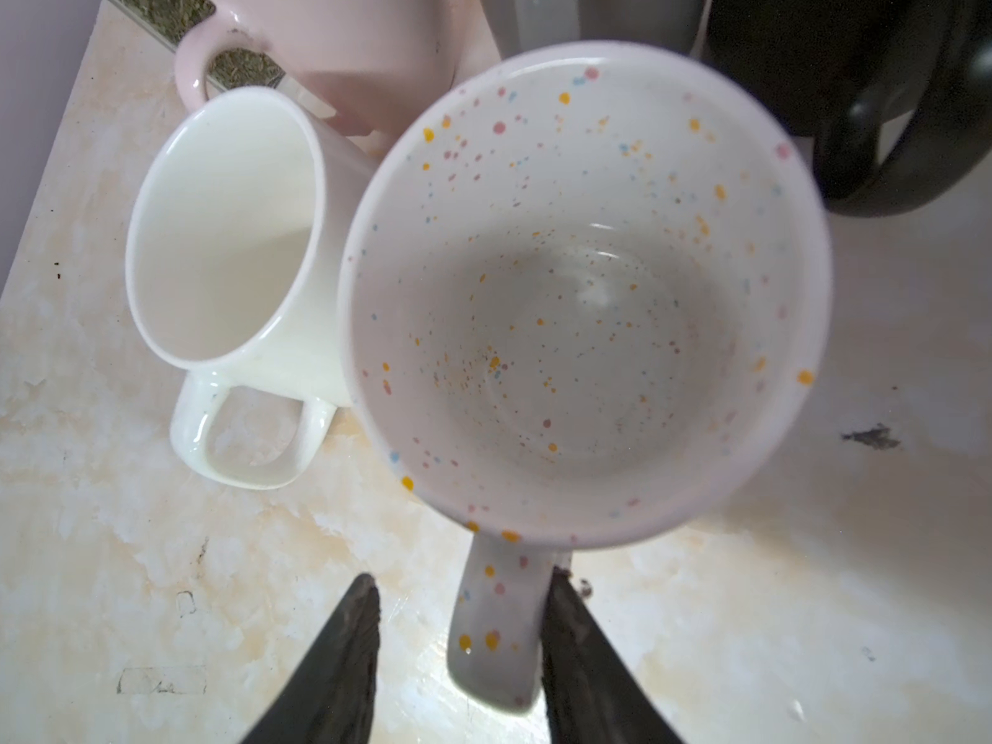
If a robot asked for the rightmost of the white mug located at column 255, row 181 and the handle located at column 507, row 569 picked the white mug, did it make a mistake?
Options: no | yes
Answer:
yes
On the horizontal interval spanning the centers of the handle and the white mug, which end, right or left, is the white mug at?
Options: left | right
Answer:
left
